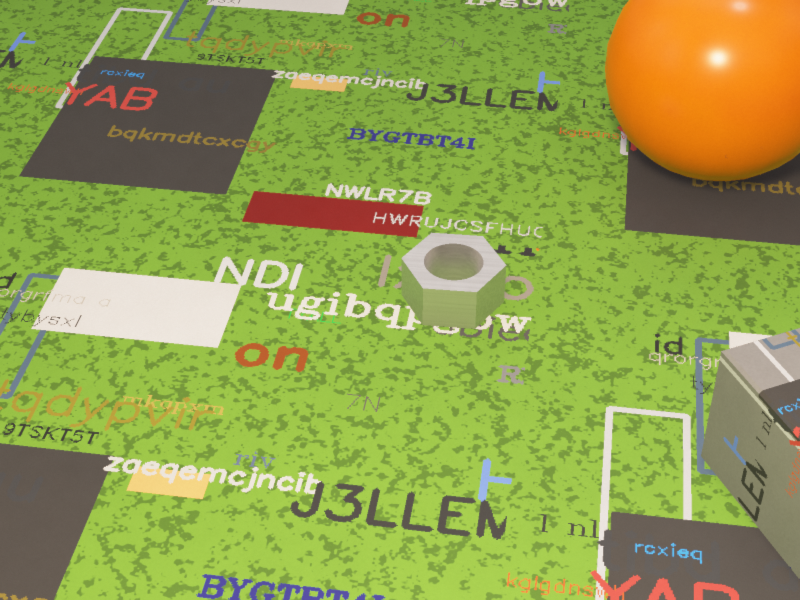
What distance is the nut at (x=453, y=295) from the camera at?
38.8 cm.

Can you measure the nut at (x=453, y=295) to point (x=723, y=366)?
8.4 cm.

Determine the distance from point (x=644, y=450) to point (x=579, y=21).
22.5 cm.

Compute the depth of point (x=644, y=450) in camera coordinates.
35.9 cm.

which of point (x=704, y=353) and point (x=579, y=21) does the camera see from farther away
Point (x=579, y=21).

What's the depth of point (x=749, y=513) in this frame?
34.0 cm.

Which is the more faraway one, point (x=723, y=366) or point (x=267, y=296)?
Point (x=267, y=296).

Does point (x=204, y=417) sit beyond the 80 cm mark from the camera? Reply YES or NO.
NO.

